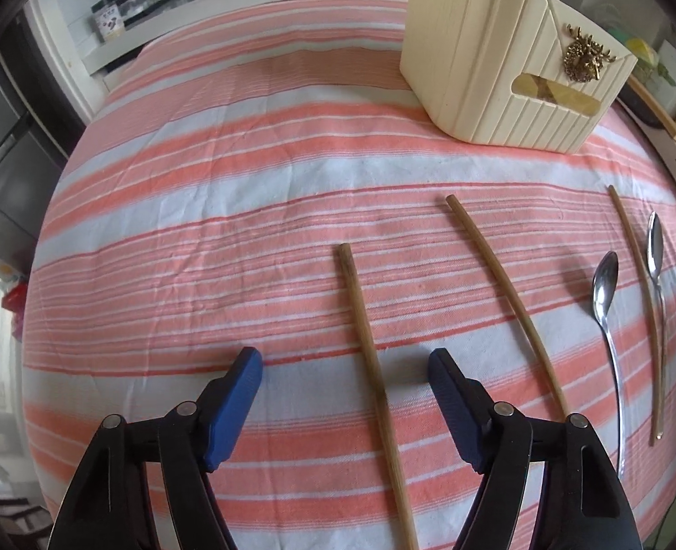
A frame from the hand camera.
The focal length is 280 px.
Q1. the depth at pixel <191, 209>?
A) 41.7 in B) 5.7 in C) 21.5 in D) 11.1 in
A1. B

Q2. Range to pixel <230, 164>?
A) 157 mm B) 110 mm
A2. A

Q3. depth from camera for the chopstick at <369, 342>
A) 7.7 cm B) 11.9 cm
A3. B

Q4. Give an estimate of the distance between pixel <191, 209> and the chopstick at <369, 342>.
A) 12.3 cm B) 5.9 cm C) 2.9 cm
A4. A

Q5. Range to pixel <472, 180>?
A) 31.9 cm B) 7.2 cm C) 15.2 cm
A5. C

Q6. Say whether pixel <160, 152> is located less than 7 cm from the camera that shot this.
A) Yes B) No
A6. B

